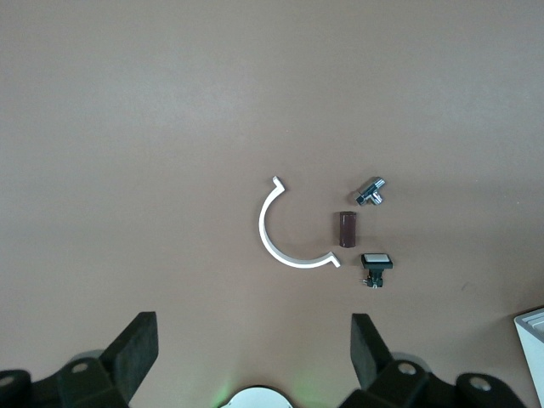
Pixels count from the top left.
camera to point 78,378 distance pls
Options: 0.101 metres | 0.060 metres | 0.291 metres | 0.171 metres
0.101 metres

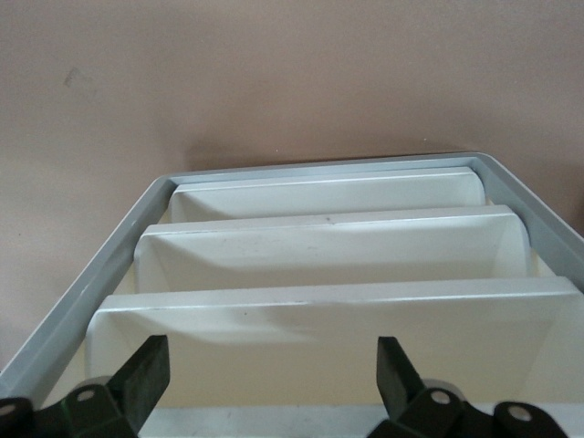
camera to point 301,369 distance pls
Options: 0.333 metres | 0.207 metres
0.207 metres

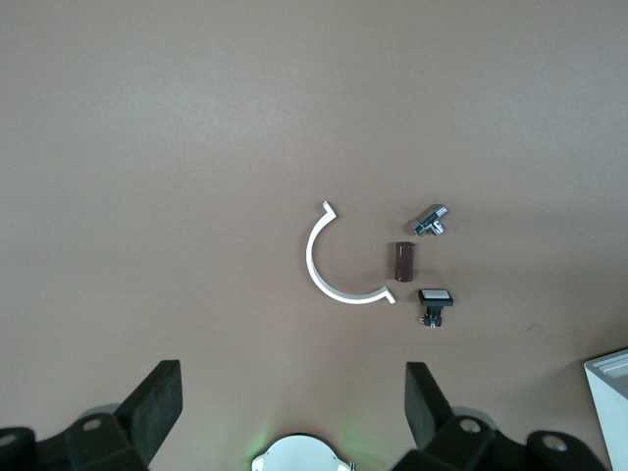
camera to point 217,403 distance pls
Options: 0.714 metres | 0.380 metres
0.714 metres

